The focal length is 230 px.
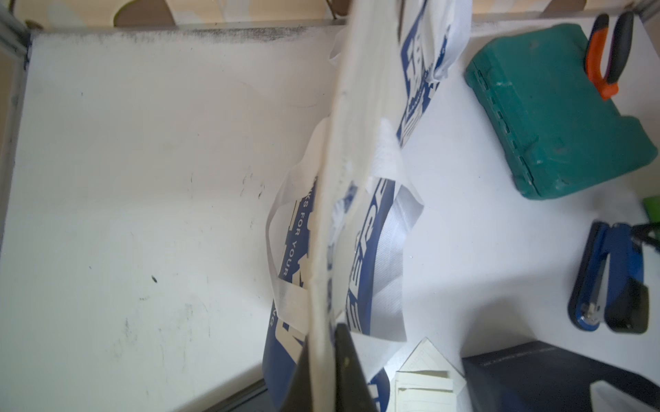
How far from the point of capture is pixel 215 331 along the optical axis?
11.11 inches

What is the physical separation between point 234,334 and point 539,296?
0.418 metres

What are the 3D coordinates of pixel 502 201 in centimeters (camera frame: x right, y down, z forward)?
(26.5, -0.6, 35.2)

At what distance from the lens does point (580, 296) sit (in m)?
0.319

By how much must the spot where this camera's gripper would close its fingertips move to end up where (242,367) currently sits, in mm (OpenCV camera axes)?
(-104, 132, 181)

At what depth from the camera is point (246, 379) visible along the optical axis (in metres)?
0.274

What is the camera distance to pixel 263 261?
0.998 ft

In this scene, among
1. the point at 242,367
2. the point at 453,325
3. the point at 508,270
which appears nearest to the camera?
the point at 242,367

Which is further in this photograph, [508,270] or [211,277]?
[508,270]

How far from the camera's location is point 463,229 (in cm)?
33.7

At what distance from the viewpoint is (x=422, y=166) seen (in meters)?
0.352

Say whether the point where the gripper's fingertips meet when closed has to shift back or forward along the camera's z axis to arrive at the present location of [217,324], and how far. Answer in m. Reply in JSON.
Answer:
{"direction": "forward", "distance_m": 0.189}

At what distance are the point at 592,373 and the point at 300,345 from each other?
31.3 cm

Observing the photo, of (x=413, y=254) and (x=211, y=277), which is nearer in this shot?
(x=211, y=277)

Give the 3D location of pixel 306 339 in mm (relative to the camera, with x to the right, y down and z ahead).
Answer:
(-8, 43, 78)

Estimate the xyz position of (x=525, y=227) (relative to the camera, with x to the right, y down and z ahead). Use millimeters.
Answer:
(294, 31, 346)

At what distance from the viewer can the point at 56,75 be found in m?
0.340

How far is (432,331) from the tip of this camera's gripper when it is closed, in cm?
27.0

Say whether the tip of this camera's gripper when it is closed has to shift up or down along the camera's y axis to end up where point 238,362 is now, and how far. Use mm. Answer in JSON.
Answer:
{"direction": "down", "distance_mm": 127}

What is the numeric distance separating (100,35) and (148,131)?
18.2cm

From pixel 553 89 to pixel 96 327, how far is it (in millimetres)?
677

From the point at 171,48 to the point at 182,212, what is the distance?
9.97 inches

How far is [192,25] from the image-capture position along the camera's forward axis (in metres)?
0.379

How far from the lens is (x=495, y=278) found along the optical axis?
0.325 metres

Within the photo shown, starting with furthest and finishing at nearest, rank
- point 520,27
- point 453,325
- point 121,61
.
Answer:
1. point 520,27
2. point 121,61
3. point 453,325

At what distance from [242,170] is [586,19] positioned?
0.721 meters

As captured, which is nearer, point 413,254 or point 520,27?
point 413,254
